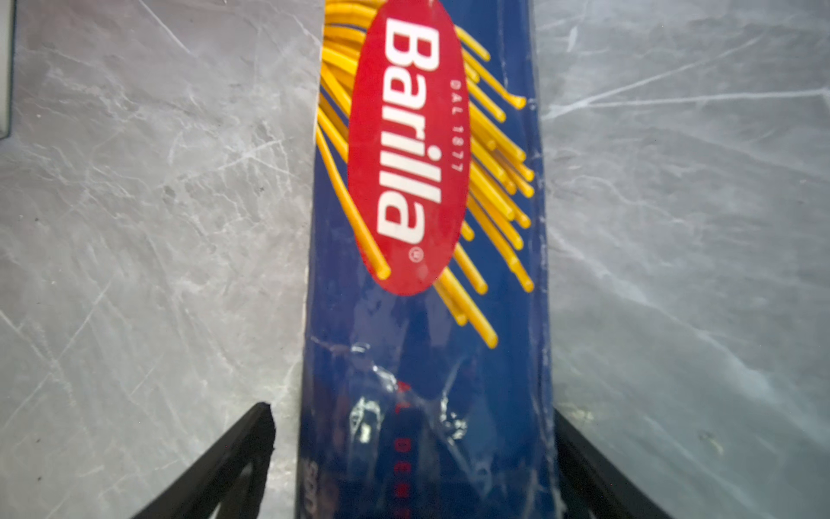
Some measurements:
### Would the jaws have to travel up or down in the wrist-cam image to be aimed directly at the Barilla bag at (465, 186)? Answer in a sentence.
For pointing at the Barilla bag, the required shift in the wrist image is up.

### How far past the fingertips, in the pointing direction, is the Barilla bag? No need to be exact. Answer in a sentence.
The fingertips would draw level with the Barilla bag after a forward move of 2 cm.

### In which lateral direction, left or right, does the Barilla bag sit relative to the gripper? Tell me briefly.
The Barilla bag lies to the gripper's right.

